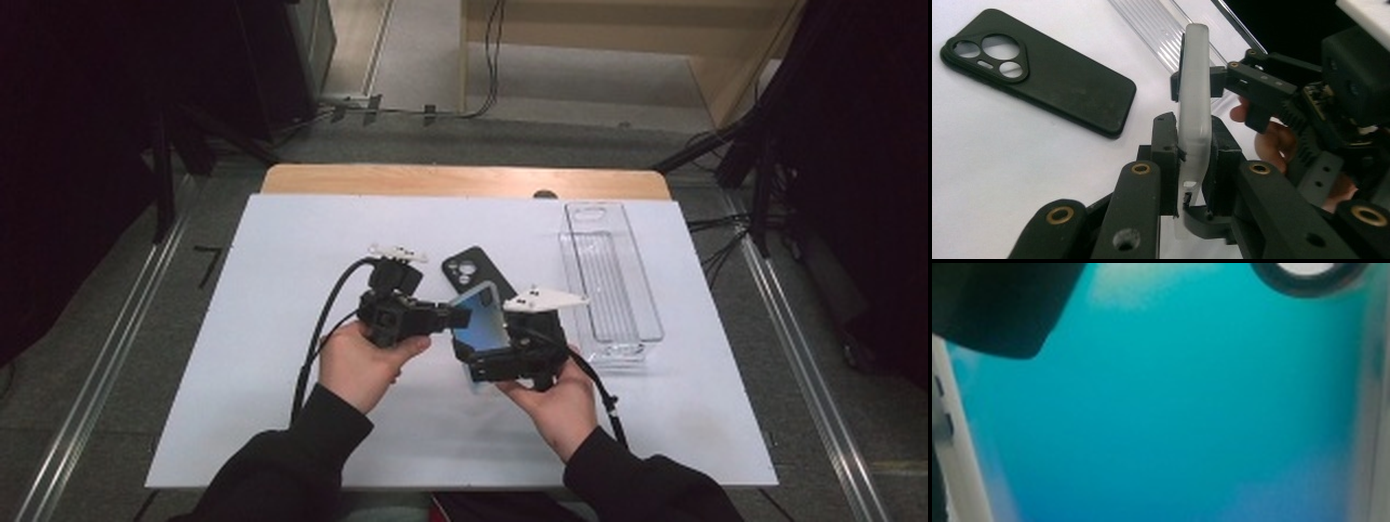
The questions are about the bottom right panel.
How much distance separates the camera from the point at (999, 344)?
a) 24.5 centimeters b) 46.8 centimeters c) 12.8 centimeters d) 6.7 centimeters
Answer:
d) 6.7 centimeters
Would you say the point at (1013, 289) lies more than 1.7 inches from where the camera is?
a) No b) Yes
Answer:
b) Yes
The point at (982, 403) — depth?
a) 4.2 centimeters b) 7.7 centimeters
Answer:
b) 7.7 centimeters
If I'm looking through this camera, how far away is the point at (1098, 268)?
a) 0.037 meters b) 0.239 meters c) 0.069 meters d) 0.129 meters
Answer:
c) 0.069 meters
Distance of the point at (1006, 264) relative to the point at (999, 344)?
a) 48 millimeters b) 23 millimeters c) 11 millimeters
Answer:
c) 11 millimeters
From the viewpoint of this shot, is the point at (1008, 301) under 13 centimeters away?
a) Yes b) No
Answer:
a) Yes
